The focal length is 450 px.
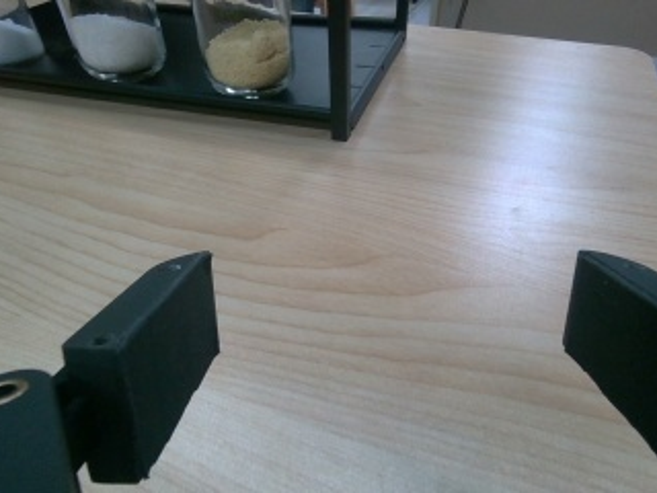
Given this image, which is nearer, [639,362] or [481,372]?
[639,362]

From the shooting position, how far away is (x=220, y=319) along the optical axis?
0.18m

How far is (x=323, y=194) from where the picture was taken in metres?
0.24

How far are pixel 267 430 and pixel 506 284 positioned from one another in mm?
112

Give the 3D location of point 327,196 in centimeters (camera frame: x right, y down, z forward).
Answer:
(0.0, -2.6, 23.6)

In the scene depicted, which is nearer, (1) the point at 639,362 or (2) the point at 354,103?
(1) the point at 639,362

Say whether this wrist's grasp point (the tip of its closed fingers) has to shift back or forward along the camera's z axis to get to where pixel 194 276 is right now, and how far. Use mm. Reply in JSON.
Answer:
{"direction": "back", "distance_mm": 24}

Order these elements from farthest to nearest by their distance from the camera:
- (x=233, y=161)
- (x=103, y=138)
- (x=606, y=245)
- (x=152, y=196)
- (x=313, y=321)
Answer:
(x=103, y=138)
(x=233, y=161)
(x=152, y=196)
(x=606, y=245)
(x=313, y=321)

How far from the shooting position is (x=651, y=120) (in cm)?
29.0

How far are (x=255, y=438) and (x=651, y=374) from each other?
0.11 meters

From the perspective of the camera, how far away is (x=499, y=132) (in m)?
0.28

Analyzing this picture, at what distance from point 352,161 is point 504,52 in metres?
0.23

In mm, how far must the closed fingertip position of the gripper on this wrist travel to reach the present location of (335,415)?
62

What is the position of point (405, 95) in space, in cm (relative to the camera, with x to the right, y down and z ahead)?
(5.7, -11.2, 32.7)

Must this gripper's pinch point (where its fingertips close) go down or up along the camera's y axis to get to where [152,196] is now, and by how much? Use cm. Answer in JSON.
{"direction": "up", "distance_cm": 3.3}

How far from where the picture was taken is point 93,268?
0.667 ft

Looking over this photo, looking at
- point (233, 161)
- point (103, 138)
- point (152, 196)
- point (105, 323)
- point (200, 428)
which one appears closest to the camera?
point (105, 323)

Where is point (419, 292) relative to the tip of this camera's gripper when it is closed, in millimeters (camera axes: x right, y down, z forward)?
(23, 13, 74)

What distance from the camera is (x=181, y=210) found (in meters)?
0.23

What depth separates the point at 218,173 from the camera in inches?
10.07

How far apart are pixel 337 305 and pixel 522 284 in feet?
0.26

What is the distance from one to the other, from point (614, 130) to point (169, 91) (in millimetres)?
295

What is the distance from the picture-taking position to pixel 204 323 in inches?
3.65

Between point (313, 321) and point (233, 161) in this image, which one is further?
point (233, 161)

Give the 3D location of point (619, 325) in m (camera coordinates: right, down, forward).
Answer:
(0.054, 0.015, 0.079)

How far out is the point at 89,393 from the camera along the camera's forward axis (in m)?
0.07

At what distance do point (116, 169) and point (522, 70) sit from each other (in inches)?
12.30
